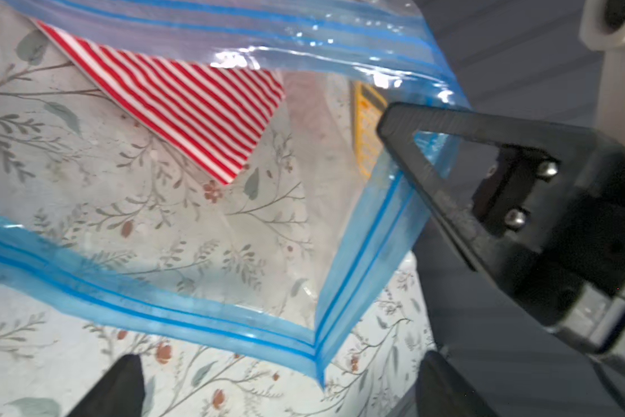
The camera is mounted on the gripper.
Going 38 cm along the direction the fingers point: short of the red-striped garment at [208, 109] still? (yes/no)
no

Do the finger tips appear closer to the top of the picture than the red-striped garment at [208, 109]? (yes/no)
No.

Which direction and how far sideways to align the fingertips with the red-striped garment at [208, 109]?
Roughly 53 mm left.

